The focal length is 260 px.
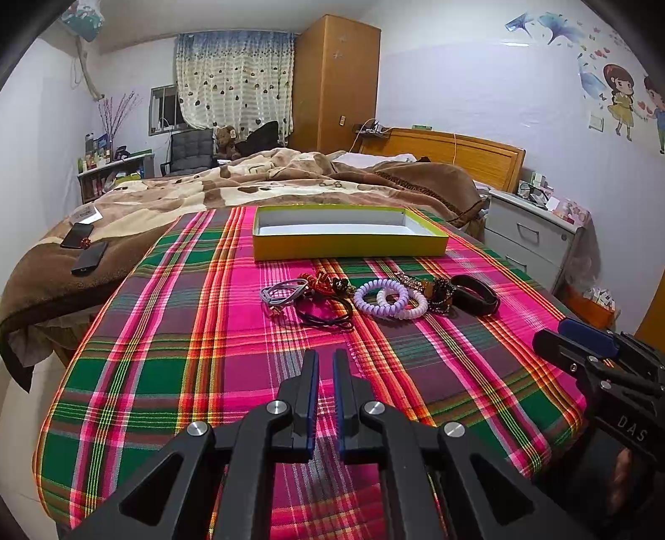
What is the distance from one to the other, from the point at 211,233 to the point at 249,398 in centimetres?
32.6

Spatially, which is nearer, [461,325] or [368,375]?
[368,375]

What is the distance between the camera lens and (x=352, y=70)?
1.79 meters

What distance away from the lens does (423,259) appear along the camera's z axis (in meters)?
0.36

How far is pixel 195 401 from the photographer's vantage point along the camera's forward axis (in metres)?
0.13

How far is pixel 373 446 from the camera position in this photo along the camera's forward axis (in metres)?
0.06

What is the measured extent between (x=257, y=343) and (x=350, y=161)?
5.896 ft

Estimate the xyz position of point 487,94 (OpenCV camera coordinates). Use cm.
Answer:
(95.2, -110.5, 109.9)

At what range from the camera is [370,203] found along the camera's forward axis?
2.780ft

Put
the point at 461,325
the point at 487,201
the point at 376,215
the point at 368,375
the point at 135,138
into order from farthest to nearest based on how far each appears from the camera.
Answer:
the point at 135,138
the point at 487,201
the point at 376,215
the point at 461,325
the point at 368,375

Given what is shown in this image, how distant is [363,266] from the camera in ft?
1.05

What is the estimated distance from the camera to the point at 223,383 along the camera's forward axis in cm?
15.1

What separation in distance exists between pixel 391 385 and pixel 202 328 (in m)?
0.16

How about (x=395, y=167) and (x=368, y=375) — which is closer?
(x=368, y=375)

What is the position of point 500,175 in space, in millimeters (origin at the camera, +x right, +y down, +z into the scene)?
(914, -536, 1126)

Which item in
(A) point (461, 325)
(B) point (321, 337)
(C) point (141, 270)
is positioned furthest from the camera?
(C) point (141, 270)

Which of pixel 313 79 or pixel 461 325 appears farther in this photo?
pixel 313 79

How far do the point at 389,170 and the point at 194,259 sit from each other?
1.08 m

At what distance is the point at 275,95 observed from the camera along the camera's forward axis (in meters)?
2.29

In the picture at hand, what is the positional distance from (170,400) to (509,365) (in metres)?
0.27

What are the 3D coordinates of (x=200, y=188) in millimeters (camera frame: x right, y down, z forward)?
(-529, -339, 909)

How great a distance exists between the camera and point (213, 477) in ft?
0.17

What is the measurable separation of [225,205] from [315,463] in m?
0.79
